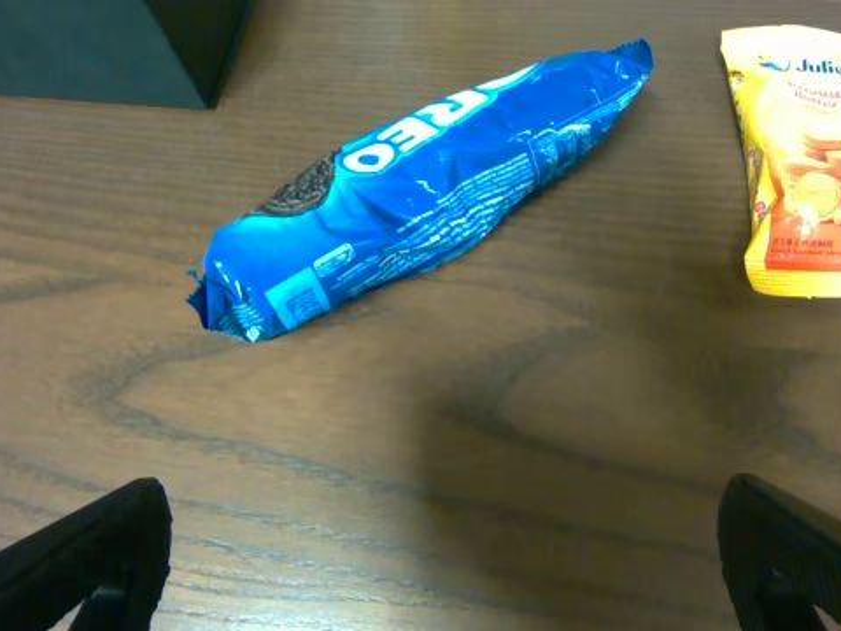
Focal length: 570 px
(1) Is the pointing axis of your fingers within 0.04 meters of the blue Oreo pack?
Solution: yes
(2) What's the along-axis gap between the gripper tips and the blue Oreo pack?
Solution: 0.118 meters
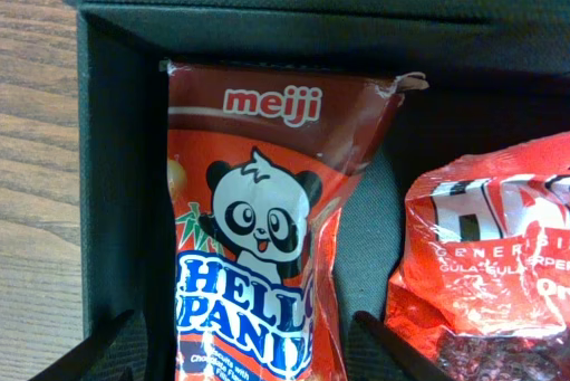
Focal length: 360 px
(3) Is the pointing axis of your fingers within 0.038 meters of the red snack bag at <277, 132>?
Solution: no
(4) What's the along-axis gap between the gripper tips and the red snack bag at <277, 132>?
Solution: 0.021 meters
